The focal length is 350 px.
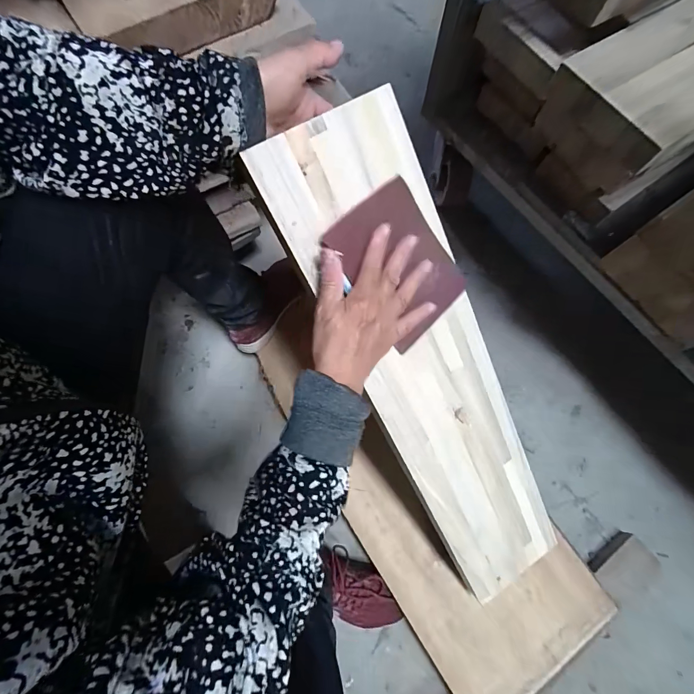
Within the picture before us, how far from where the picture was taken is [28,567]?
18.2 centimetres

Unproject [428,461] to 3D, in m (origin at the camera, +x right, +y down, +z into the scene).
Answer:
(0.096, 0.136, 0.408)

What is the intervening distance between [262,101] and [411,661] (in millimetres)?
767

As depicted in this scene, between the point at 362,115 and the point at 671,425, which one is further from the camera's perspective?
the point at 671,425

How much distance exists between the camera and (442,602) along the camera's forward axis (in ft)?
1.73

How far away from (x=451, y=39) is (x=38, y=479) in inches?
30.52

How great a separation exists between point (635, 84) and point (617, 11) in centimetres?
11.0

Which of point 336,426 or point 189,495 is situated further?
point 189,495

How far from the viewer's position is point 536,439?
2.183 feet

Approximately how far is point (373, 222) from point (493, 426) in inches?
11.40

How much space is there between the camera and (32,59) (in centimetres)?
21.7

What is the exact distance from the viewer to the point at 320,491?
0.27 meters

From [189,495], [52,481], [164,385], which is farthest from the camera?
[164,385]

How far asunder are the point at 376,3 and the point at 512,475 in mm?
1387

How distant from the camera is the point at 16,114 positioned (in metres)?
0.23

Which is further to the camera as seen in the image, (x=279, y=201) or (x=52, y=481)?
(x=279, y=201)

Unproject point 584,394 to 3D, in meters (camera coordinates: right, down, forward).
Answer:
(0.473, 0.095, 0.689)

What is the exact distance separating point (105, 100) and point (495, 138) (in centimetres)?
59.5

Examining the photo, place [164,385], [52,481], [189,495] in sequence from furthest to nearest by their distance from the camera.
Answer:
[164,385] > [189,495] > [52,481]

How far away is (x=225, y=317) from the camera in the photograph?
0.55 meters

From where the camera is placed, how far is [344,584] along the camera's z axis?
51.7cm

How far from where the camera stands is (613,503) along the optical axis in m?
0.63

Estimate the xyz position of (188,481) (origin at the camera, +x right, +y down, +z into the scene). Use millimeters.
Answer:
(-285, 241, 619)
